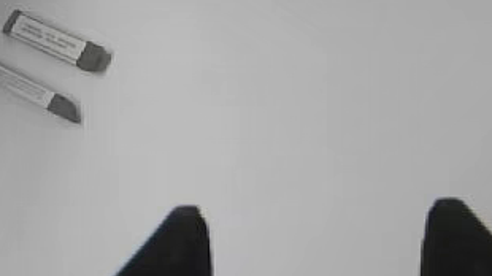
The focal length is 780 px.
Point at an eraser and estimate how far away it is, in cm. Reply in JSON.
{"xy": [24, 26], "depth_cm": 44.3}
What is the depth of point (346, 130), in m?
0.423
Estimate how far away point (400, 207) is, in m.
0.410
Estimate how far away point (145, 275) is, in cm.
9.5
